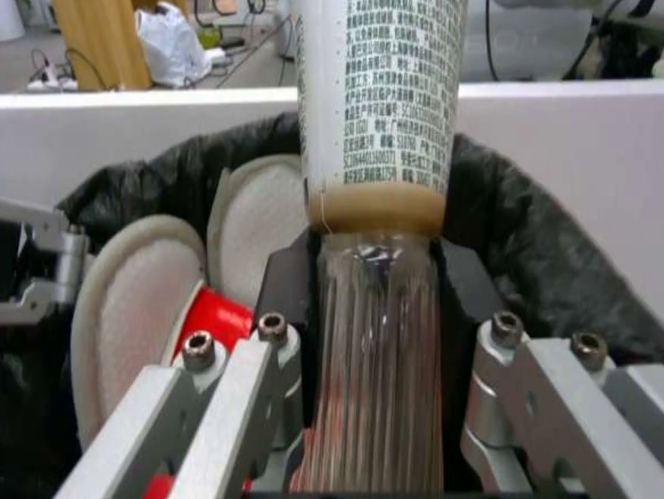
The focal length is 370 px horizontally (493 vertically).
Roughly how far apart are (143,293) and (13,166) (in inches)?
10.10

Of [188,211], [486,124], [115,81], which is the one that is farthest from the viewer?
[115,81]

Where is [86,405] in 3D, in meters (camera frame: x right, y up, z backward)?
(-0.093, -0.044, -0.139)

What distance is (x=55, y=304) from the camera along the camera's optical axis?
0.153 metres

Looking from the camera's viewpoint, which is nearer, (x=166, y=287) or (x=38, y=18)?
(x=166, y=287)

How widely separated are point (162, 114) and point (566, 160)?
312 millimetres

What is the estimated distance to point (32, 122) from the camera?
0.962ft

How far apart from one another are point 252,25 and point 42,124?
8.252 feet

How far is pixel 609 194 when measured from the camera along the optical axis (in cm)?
29.1

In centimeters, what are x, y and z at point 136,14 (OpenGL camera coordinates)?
(-90.5, 81.7, -170.4)

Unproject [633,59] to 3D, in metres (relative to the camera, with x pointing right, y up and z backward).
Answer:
(1.189, 0.560, -1.437)

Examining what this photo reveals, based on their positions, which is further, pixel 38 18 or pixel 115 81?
pixel 38 18

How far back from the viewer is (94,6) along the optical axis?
1.637 m

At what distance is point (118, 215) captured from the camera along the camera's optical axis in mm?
170

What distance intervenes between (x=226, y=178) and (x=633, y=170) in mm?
302

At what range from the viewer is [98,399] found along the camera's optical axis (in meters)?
0.141

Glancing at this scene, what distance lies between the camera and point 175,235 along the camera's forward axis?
0.551 feet

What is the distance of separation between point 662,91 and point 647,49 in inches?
61.68

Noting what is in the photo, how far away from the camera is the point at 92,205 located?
0.553 ft

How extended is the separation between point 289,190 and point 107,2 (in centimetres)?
189.2

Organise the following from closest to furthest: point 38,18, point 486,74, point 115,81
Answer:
point 486,74, point 115,81, point 38,18

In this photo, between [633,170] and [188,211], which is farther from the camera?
[633,170]

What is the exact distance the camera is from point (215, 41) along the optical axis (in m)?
2.327
